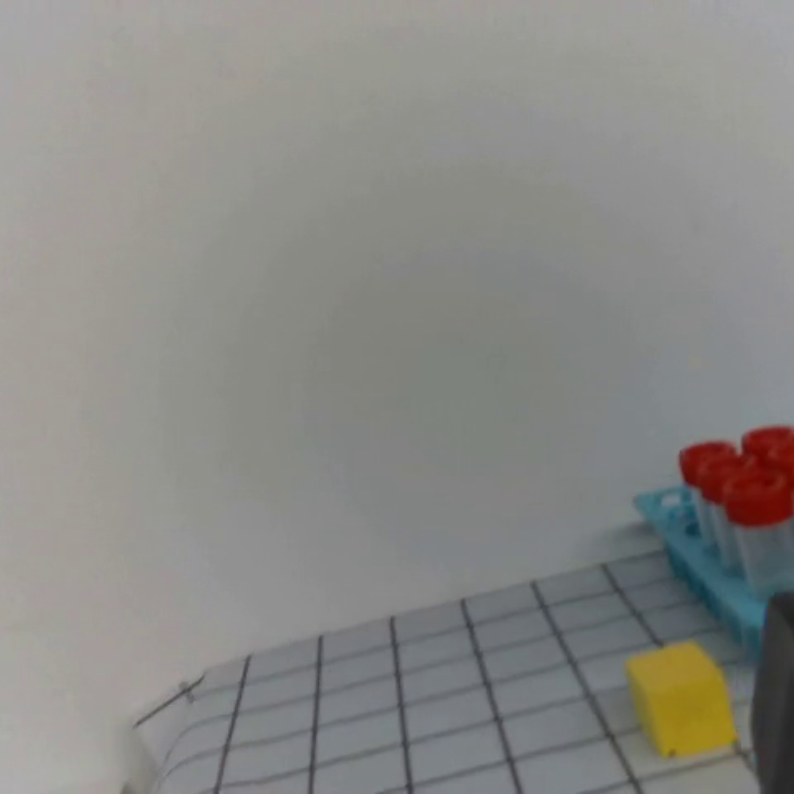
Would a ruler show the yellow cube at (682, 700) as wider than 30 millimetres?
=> Yes.
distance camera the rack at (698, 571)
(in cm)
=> 53.8 centimetres.
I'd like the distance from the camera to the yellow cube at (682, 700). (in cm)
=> 45.9 centimetres.
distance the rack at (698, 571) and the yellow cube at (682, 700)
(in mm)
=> 95 millimetres.
